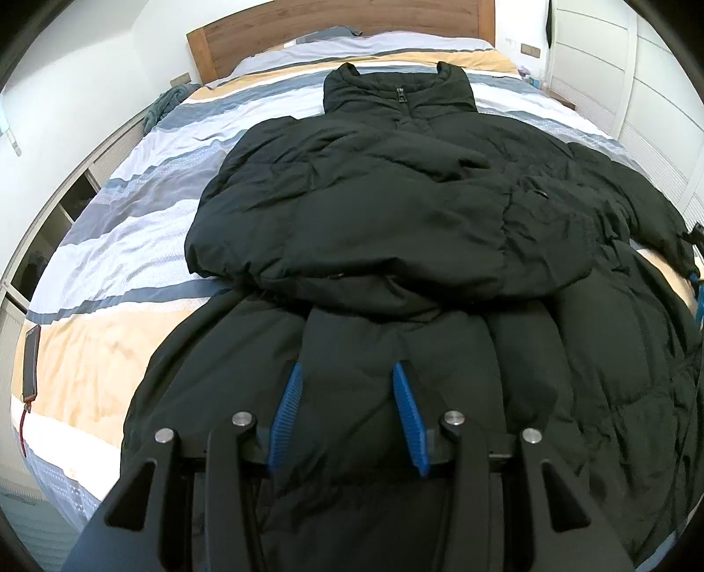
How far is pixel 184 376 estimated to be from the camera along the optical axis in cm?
14.0

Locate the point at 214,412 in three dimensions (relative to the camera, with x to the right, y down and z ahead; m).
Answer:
(-0.072, 0.064, 0.123)

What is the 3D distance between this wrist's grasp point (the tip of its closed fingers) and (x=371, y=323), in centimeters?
2.3

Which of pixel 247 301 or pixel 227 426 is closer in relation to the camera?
pixel 227 426

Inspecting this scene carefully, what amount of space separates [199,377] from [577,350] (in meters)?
0.218

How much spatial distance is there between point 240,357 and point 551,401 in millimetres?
162

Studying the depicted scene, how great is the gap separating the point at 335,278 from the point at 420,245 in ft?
0.146

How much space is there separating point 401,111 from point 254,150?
0.830 ft

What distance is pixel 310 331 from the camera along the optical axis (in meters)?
0.136

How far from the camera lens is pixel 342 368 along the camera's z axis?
0.390 feet

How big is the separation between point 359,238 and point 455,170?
0.088m

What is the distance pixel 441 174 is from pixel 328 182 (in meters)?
0.073

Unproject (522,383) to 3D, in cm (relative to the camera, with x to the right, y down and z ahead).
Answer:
(8.3, 4.3, 10.5)

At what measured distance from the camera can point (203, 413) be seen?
4.86 inches

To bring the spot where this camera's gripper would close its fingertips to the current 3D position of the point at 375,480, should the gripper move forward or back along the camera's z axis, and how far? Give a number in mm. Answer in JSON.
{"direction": "back", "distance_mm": 38}

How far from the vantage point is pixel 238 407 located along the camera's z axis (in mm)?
122

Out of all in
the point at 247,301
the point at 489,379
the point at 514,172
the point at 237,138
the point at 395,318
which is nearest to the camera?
the point at 489,379

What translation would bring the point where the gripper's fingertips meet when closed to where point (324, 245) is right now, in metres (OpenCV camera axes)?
(-0.012, -0.059, 0.003)

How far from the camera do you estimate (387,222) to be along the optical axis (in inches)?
5.15

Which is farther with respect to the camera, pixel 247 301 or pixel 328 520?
pixel 247 301

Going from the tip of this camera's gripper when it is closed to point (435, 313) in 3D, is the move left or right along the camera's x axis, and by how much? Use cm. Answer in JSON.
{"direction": "right", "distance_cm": 4.3}

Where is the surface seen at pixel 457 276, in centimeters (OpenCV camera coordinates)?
(5.0, -0.8, 11.8)

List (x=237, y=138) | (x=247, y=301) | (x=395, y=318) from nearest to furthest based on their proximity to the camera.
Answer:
(x=395, y=318)
(x=247, y=301)
(x=237, y=138)

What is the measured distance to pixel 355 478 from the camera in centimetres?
9.3

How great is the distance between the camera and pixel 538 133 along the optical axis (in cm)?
28.5

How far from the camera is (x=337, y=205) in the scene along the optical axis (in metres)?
0.140

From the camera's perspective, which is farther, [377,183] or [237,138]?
[237,138]
